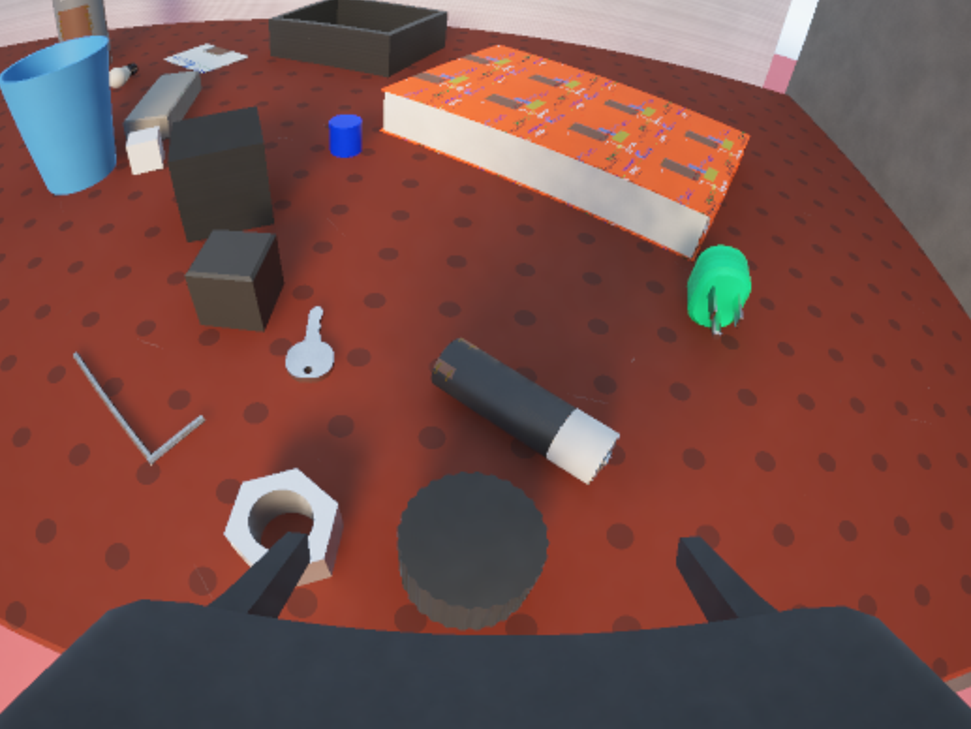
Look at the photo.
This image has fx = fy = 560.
**Question:** How deep is the cube at (220, 173) relative to the fingertips, in the gripper's pointing direction? Roughly is fine.
**Answer:** Only counting the approach direction, the cube at (220, 173) is forward of the fingertip plane by 5 in.

**Question:** Which one's nearer to the gripper jaws — the nut or the block at (235, 280)?
**Answer:** Comparing the nut with the block at (235, 280), the fingertips are nearer to the nut.

**Question:** relative position of the hex key at (126, 425) wrt fingertips in gripper coords
Roughly is fine.
**Answer:** Along the gripper's own axes, the hex key at (126, 425) is offset from the fingertips by 6 in left, 0 in up and 2 in forward.

**Question:** How far should I advance the hand so its fingertips are level with the cap? Roughly is fine.
**Answer:** Moving straight along its axis, the tool tip reaches the level of the cap after 1 in.

**Question:** What distance is the battery from the robot's fingertips? Roughly is fine.
**Answer:** The Euclidean distance from the gripper fingertips to the battery is 3 in.

**Question:** Is the key at (310, 354) positioned to the left or right of the gripper in this frame?
**Answer:** To center on the key at (310, 354), the arm must translate left.

